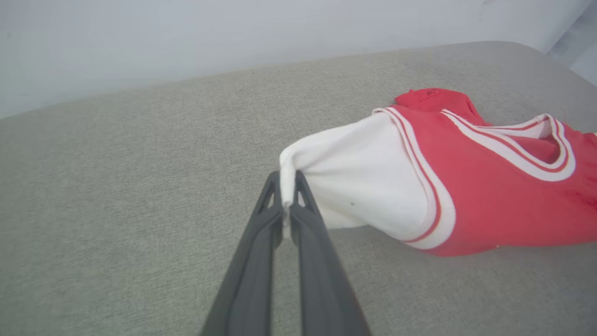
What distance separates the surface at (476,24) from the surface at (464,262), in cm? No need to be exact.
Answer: 75 centimeters
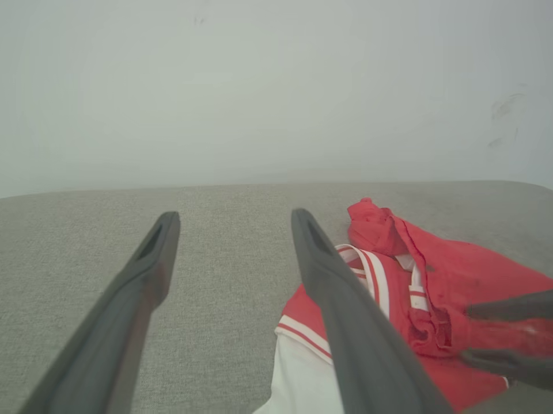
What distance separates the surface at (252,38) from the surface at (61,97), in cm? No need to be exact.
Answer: 38 centimeters
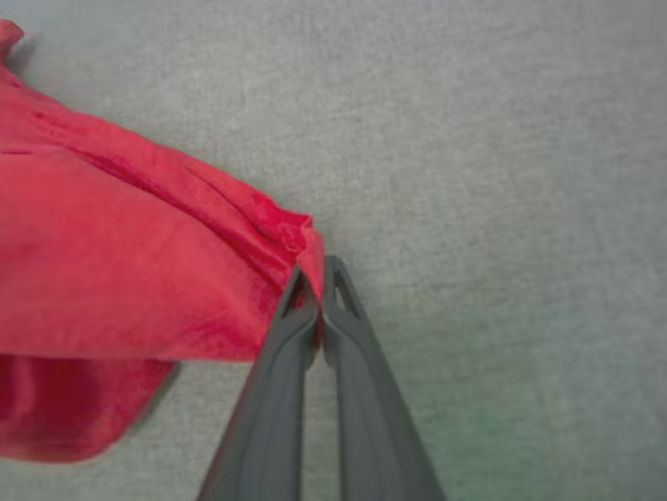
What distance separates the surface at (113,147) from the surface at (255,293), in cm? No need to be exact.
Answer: 9 centimeters
